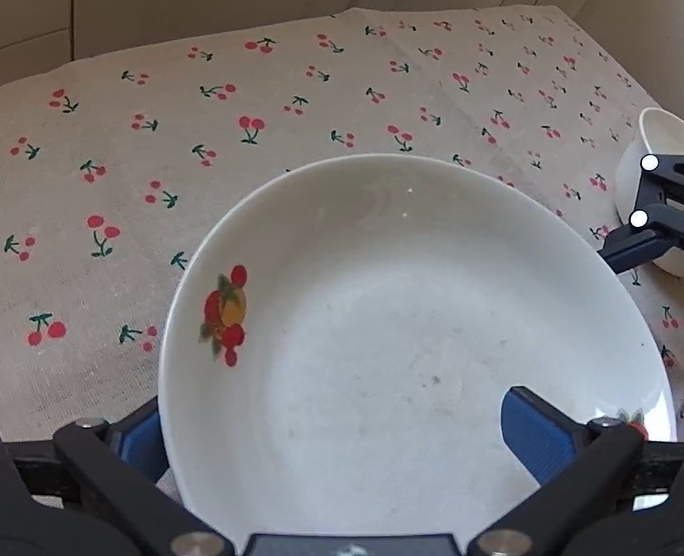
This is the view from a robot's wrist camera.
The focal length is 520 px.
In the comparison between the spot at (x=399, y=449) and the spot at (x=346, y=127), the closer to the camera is the spot at (x=399, y=449).
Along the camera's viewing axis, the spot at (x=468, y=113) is 28cm out.
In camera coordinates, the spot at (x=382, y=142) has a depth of 25cm.
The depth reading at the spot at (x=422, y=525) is 15cm.
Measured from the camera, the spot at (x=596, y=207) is 28cm away.
